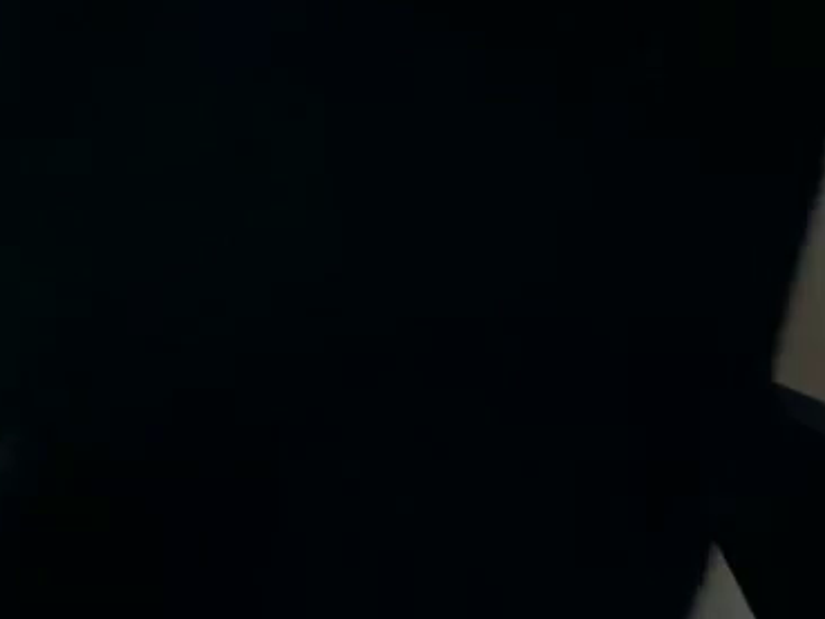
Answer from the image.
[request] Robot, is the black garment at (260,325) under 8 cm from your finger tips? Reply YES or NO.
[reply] YES
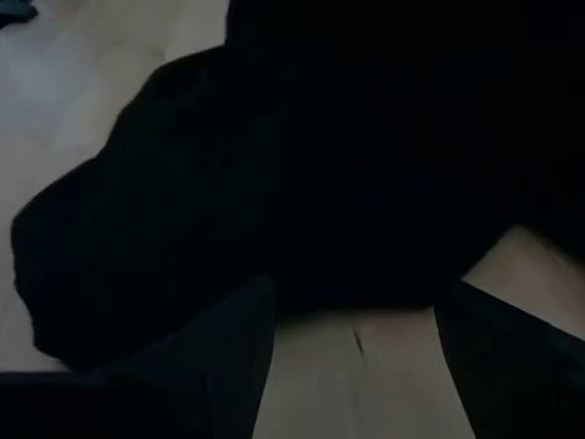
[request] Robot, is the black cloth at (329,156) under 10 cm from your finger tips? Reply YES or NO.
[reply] YES
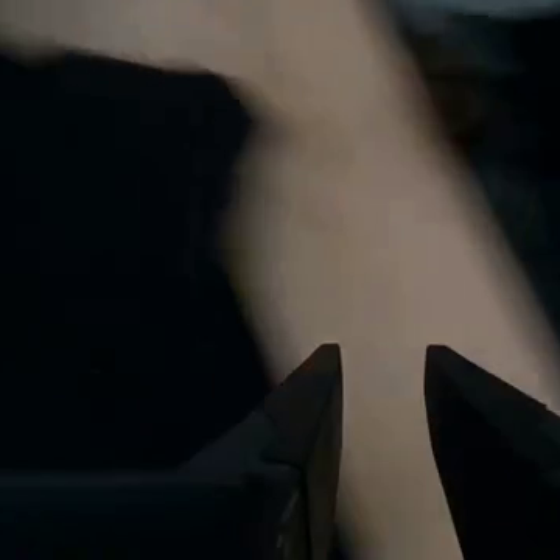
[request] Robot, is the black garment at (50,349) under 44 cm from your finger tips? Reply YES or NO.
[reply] YES
